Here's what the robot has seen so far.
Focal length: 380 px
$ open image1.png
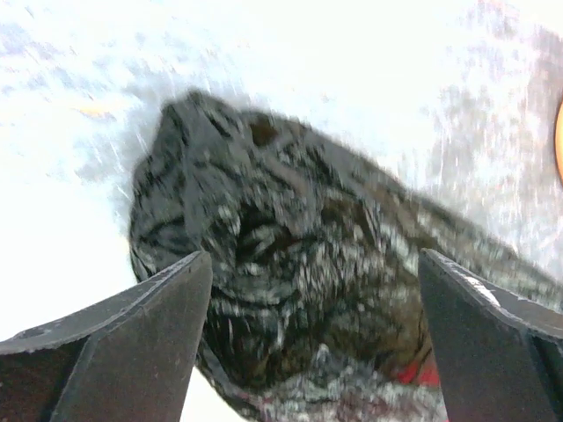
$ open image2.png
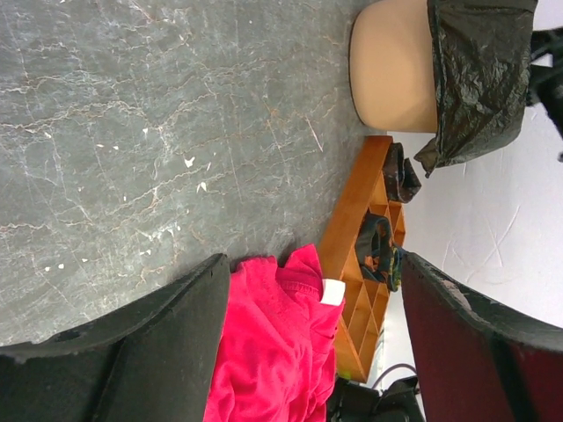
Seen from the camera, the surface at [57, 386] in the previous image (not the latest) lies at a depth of 6.5 centimeters.
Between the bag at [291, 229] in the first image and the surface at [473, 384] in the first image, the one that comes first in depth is the surface at [473, 384] in the first image.
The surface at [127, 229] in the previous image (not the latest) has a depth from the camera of 28.1 centimeters.
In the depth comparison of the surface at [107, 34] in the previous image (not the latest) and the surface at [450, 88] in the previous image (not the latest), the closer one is the surface at [107, 34] in the previous image (not the latest).
